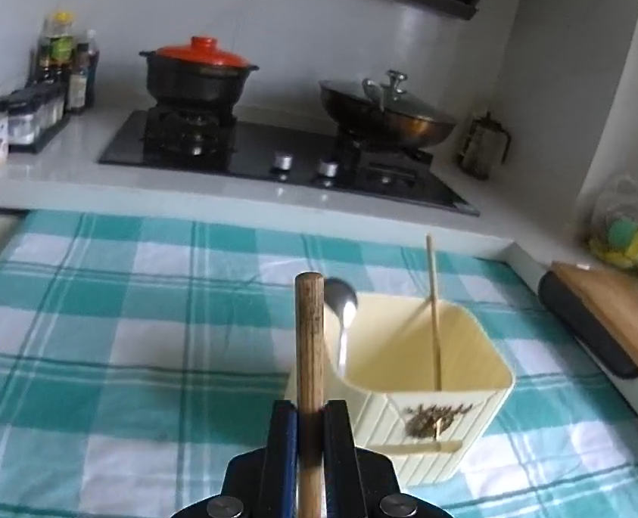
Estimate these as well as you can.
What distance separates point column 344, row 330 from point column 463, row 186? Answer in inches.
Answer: about 34.4 inches
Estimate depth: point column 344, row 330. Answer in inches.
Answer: about 15.2 inches
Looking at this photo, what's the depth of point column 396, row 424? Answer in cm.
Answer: about 32.6 centimeters
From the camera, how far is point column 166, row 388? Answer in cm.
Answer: about 41.9 centimeters
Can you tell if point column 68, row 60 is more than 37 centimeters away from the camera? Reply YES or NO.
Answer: YES
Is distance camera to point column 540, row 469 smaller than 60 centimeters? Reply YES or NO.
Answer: YES
